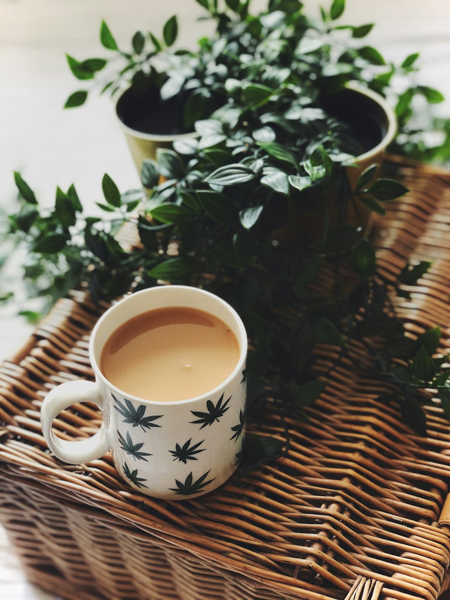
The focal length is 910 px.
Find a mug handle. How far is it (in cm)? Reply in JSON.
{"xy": [64, 403], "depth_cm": 48.4}
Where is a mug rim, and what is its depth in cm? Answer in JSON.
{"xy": [170, 402], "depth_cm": 46.6}
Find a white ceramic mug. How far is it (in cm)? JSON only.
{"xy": [156, 426], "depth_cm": 46.8}
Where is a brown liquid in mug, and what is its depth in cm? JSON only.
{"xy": [170, 354], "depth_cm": 50.7}
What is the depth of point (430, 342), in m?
0.568
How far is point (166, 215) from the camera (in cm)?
55.1
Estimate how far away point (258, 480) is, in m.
0.528
